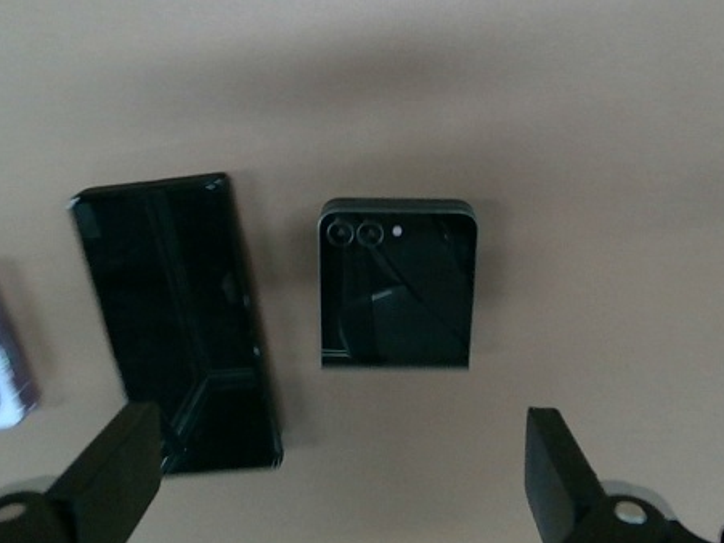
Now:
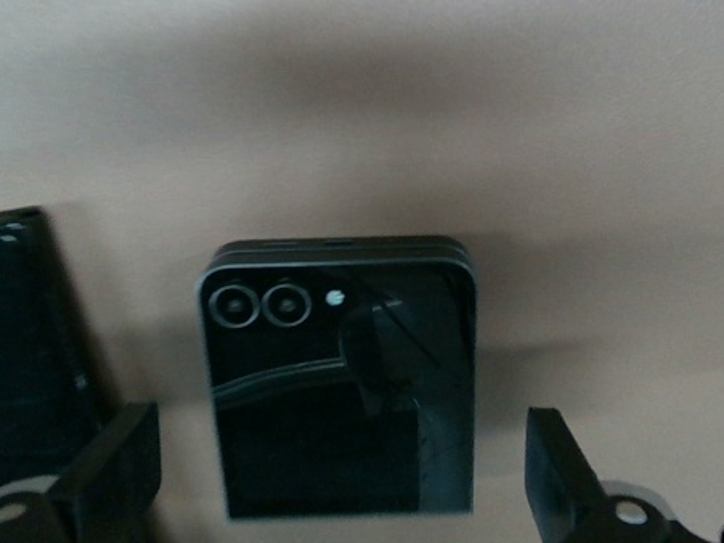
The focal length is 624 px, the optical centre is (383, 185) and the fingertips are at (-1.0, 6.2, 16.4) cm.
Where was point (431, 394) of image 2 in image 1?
[448, 291]
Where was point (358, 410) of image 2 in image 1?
[405, 298]
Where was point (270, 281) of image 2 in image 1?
[361, 220]
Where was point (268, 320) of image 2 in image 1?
[359, 242]
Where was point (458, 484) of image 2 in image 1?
[460, 348]
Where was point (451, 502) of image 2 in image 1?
[456, 360]
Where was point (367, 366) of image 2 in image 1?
[413, 268]
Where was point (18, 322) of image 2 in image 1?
[210, 237]
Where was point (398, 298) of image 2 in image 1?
[434, 233]
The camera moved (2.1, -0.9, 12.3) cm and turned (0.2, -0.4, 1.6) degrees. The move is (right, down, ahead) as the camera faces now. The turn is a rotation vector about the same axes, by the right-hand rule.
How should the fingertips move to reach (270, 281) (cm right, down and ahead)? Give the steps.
In image 1: (361, 220)
Lens distortion: small
With the camera's turn undone = (361, 220) rotated by (-0.2, 0.4, -1.6) degrees = (366, 223)
Parallax in x = 366 - 270 = 96 px
Pixels from centre = 366 - 383 = -17 px
Depth = (focal length · move right - pixels from centre · move ahead) / parallax = (624 · 2.1 - (-17) · 12.3) / 96 = (1310.4 - (-209.1)) / 96 = 1519.5 / 96 = 15.8 cm
Right of the camera = (x - centre x) · depth / focal length = (270 - 383) · 15.8 / 624 = -2.9 cm
Down from the camera = (y - centre y) · depth / focal length = (281 - 185) · 15.8 / 624 = 2.4 cm
Offset = (right, down, depth) - fingertips = (-2.9, 2.4, 15.8) - (-1.0, 6.2, 16.4) = (-1.9, -3.8, -0.6) cm
Would the fingertips close on that exact spot? no
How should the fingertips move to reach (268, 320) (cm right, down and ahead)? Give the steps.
In image 1: (359, 242)
Lens distortion: small
With the camera's turn undone = (359, 242) rotated by (-0.2, 0.4, -1.6) degrees = (365, 245)
Parallax in x = 365 - 268 = 97 px
Pixels from centre = 365 - 383 = -18 px
Depth = (focal length · move right - pixels from centre · move ahead) / parallax = (624 · 2.1 - (-18) · 12.3) / 97 = (1310.4 - (-221.4)) / 97 = 1531.8 / 97 = 15.8 cm
Right of the camera = (x - centre x) · depth / focal length = (268 - 383) · 15.8 / 624 = -2.9 cm
Down from the camera = (y - centre y) · depth / focal length = (320 - 185) · 15.8 / 624 = 3.4 cm
Offset = (right, down, depth) - fingertips = (-2.9, 3.4, 15.8) - (-1.0, 6.2, 16.4) = (-1.9, -2.8, -0.6) cm
Would the fingertips close on that exact spot? no
